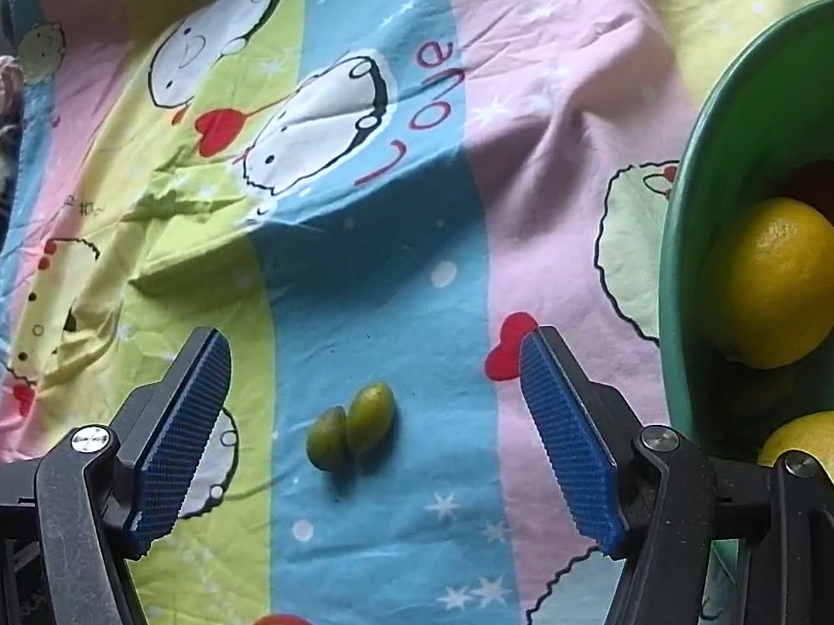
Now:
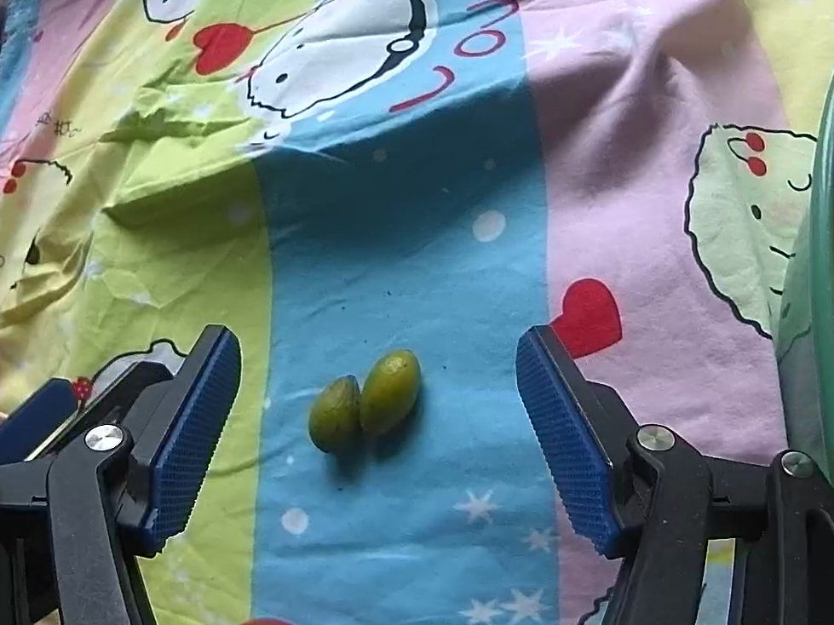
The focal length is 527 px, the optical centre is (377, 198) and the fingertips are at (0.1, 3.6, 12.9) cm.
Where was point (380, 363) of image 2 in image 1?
[360, 393]
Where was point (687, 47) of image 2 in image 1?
[604, 98]
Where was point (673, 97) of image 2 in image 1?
[587, 148]
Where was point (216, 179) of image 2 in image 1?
[221, 251]
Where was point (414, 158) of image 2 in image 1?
[378, 223]
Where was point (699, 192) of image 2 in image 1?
[607, 230]
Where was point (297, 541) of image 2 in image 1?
[305, 547]
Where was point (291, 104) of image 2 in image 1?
[278, 182]
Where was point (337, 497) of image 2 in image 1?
[335, 508]
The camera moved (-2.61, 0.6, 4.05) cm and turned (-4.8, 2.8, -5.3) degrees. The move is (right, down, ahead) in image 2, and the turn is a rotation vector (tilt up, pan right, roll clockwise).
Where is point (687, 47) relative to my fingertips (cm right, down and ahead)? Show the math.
In image 1: (604, 98)
Lens distortion: too large to triangulate
Depth by eye: about 16.5 cm
Right of the camera: about 11.5 cm
Down from the camera: about -5.6 cm
Offset = (right, down, depth) - fingertips = (11.5, -5.6, 16.5) - (0.1, 3.6, 12.9) = (11.4, -9.2, 3.6) cm
Would the fingertips close on that exact spot? no
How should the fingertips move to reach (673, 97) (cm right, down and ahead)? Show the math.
In image 1: (587, 148)
Lens distortion: too large to triangulate
Depth by eye: about 15.8 cm
Right of the camera: about 10.2 cm
Down from the camera: about -3.5 cm
Offset = (right, down, depth) - fingertips = (10.2, -3.5, 15.8) - (0.1, 3.6, 12.9) = (10.1, -7.1, 2.9) cm
Would the fingertips close on that exact spot? no
